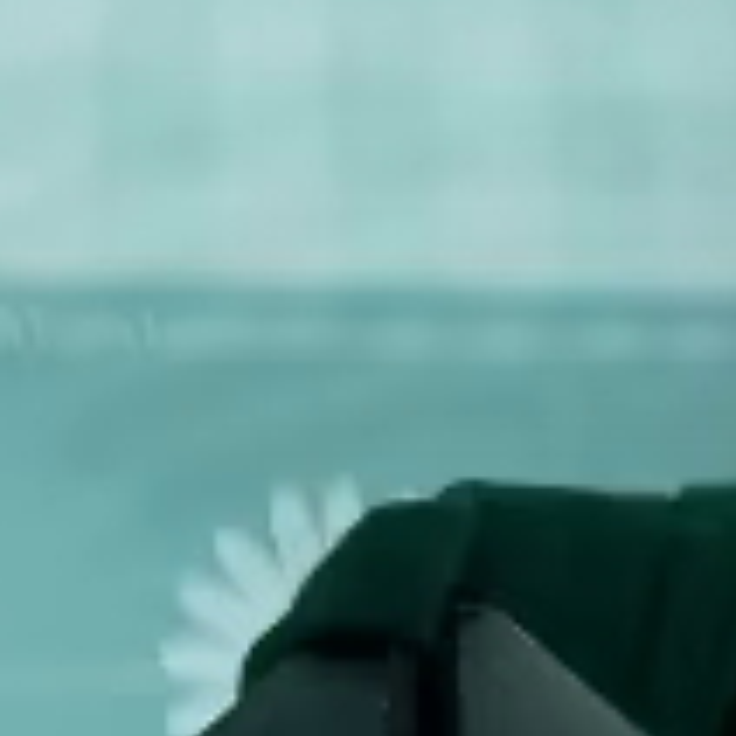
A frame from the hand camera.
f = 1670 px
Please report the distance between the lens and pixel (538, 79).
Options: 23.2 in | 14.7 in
23.2 in
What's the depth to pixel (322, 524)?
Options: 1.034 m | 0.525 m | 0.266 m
0.525 m
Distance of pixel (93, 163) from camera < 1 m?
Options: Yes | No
Yes
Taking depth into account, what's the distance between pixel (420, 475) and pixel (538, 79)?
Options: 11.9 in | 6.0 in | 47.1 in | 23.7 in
6.0 in
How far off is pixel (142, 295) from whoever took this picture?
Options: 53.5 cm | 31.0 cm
53.5 cm
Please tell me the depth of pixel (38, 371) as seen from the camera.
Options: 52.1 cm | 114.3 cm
52.1 cm
